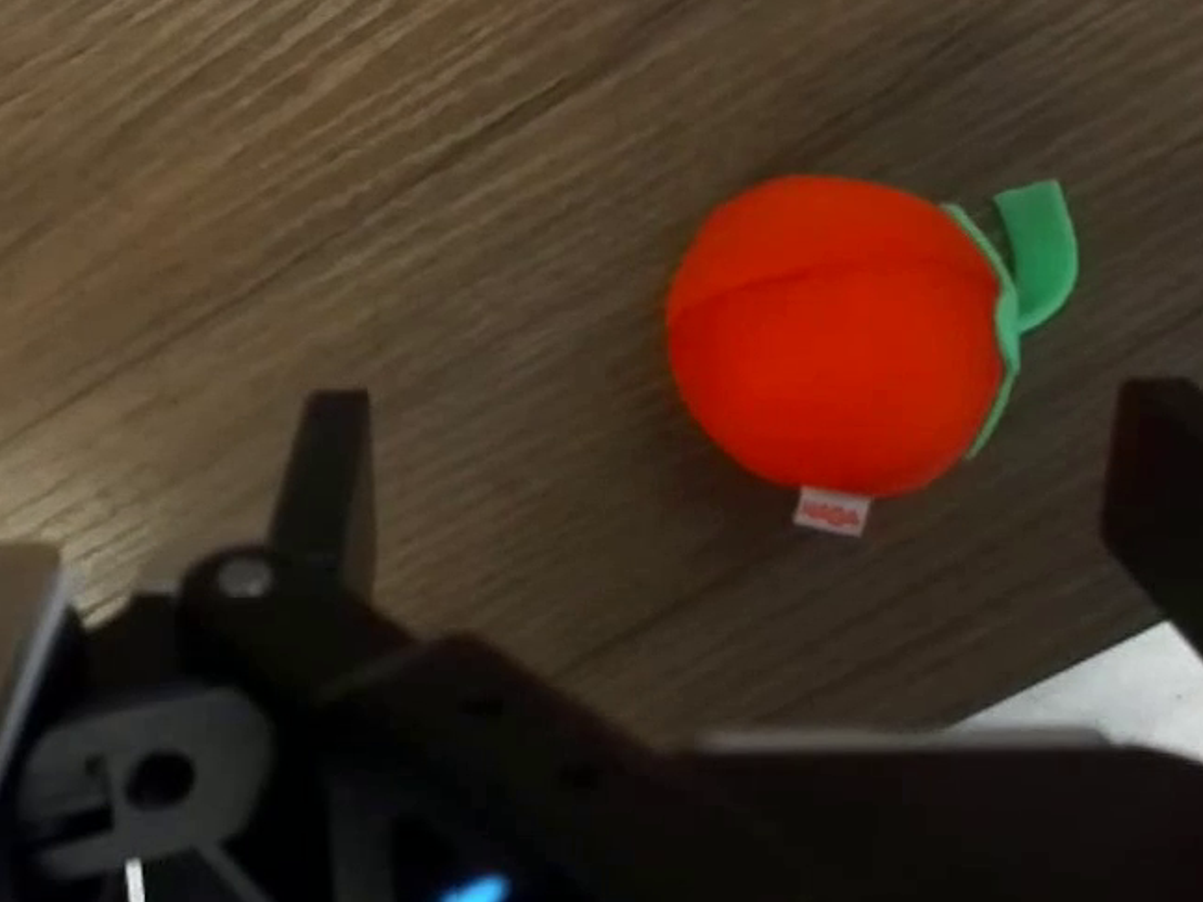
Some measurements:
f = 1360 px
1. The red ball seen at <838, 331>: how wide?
0.056 meters.
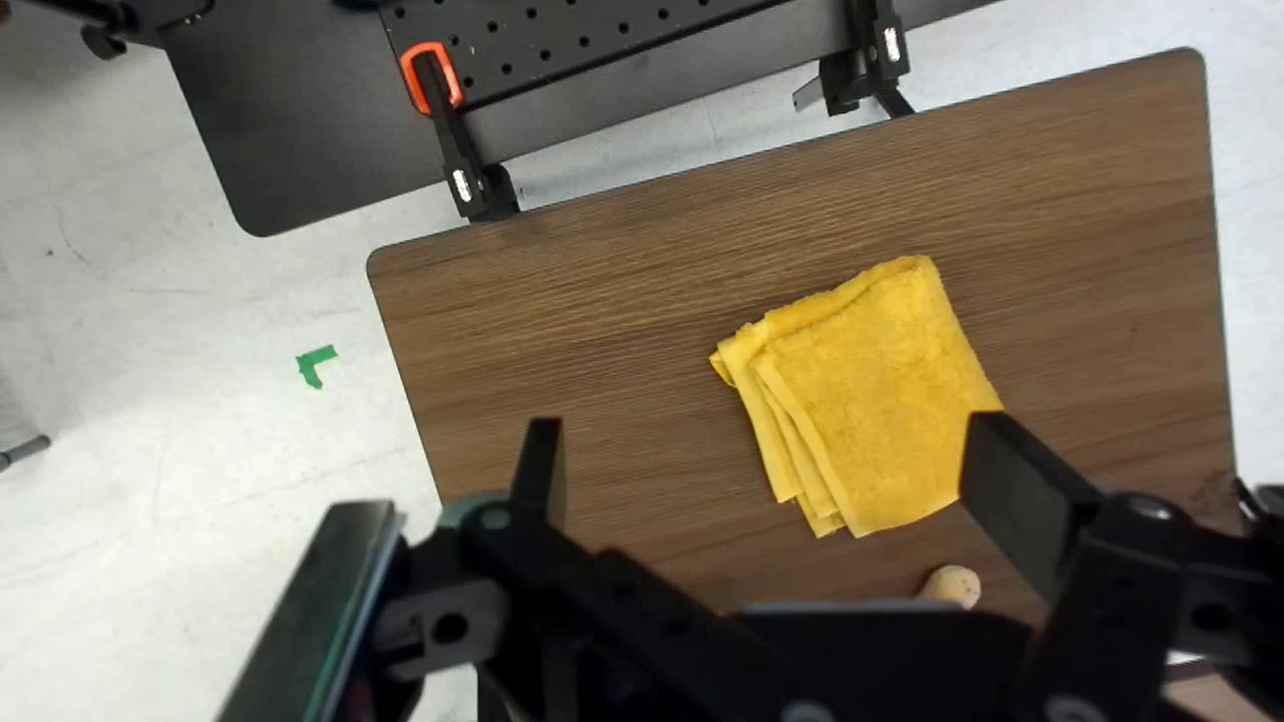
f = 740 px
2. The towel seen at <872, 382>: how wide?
0.179 meters.
